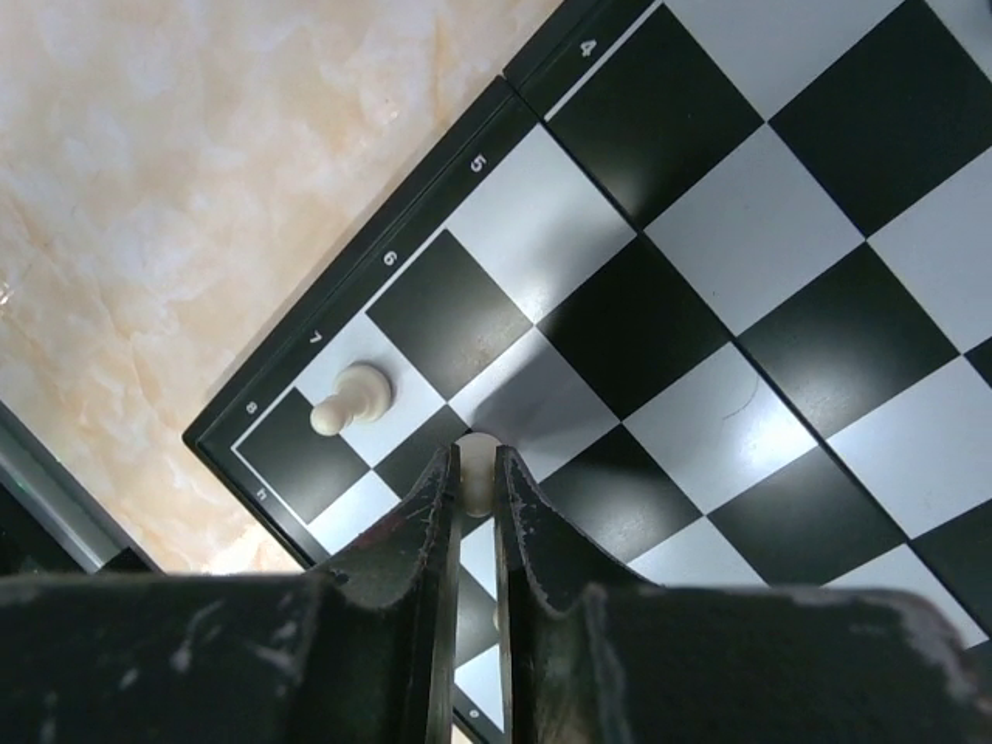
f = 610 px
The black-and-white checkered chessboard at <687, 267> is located 7 cm from the end effector's fingertips.
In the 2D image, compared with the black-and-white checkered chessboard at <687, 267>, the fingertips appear lower.
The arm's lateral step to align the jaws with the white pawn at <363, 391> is 3 cm left.
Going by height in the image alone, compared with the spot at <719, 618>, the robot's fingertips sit higher.
